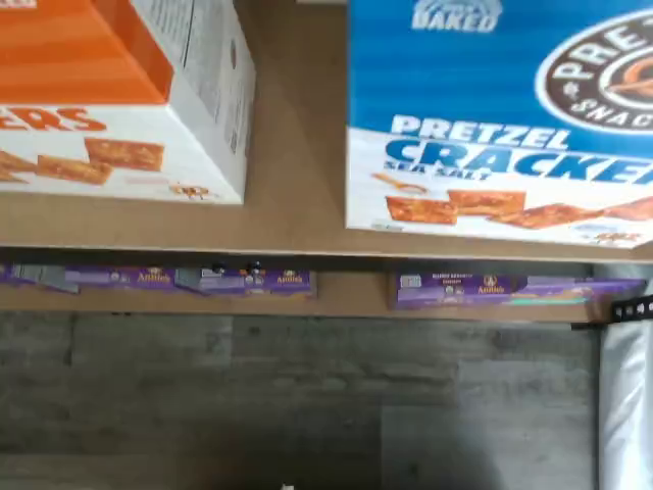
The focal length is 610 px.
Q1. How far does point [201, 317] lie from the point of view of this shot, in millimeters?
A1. Somewhere near 1018 millimeters.

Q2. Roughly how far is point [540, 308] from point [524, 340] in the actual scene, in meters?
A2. The distance is about 0.077 meters.

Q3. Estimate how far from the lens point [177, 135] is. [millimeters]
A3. Estimated at 208 millimeters.

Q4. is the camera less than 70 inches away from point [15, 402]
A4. Yep

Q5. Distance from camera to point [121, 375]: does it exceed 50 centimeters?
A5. Yep

